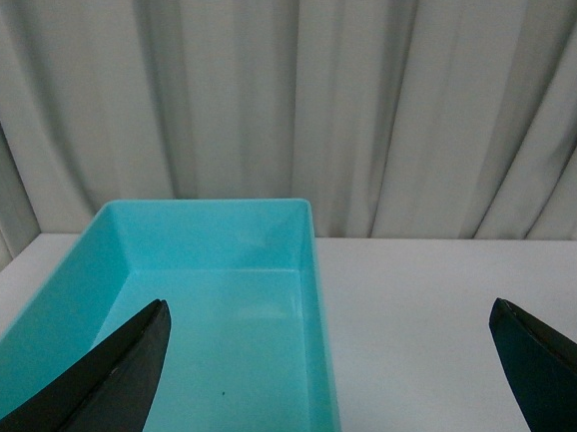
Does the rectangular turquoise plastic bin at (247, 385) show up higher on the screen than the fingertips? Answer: no
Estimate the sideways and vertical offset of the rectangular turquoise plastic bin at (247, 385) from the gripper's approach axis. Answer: 1.9 in to the left, 10.0 in down
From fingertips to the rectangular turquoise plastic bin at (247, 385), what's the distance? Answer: 12.2 in
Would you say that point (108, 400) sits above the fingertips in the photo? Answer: no
